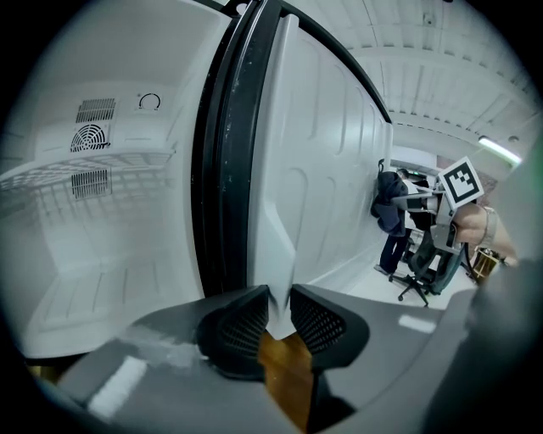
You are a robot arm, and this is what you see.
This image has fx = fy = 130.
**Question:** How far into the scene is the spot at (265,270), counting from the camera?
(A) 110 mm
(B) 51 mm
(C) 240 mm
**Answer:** (A) 110 mm

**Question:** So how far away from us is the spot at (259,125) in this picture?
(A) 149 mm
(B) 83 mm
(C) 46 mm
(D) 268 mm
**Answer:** (B) 83 mm

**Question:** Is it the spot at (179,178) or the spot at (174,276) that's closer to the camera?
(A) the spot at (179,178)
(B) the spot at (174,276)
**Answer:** (A) the spot at (179,178)

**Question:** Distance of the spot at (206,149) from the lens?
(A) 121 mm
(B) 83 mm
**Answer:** (B) 83 mm

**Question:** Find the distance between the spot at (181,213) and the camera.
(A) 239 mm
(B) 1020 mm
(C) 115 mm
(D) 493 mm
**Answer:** (C) 115 mm

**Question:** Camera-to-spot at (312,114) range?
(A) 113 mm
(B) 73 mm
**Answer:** (A) 113 mm

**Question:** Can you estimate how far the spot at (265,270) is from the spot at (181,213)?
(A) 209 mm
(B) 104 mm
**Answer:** (B) 104 mm

